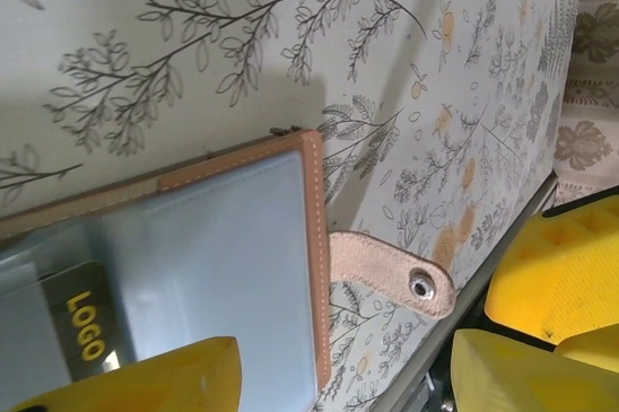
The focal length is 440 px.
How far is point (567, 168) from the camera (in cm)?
60.2
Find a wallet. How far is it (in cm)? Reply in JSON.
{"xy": [197, 250], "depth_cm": 10.5}
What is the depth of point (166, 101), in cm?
10.2
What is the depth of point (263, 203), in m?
0.12
